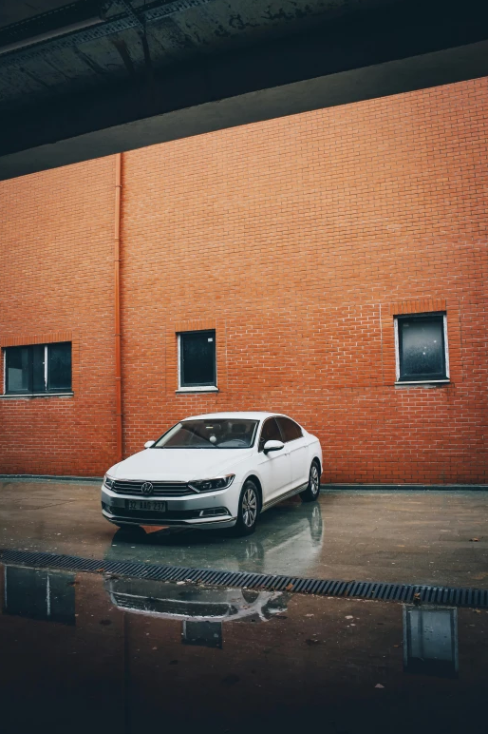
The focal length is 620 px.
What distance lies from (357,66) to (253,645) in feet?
13.8

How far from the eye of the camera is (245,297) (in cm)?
1270

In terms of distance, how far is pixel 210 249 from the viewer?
13079 millimetres

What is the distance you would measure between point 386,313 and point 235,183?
13.8ft

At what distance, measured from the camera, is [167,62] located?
16.5ft

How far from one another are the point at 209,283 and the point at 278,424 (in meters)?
4.56

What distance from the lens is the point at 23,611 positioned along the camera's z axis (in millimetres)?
5121

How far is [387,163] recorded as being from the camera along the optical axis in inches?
470

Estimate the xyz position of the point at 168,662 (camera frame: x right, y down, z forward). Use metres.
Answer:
(-0.48, 1.87, 3.95)

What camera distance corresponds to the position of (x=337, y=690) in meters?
3.51

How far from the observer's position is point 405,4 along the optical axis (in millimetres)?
4414

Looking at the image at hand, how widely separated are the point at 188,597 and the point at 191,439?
365 cm

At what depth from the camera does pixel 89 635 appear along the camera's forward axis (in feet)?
14.8

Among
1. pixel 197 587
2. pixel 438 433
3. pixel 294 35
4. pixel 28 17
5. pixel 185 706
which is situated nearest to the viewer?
pixel 185 706

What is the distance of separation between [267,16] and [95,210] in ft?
34.8

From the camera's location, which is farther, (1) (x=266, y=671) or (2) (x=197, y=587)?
(2) (x=197, y=587)

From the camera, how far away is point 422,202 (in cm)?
1165

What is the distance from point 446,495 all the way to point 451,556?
4334 mm

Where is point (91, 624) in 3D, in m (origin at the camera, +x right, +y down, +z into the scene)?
(-1.16, 1.96, 4.76)

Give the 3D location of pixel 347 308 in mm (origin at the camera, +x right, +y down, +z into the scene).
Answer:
(1979, -1122, 11988)

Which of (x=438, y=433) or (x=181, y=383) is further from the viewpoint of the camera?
(x=181, y=383)

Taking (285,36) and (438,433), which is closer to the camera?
(285,36)

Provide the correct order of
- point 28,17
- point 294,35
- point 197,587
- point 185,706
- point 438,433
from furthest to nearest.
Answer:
point 438,433
point 197,587
point 294,35
point 28,17
point 185,706
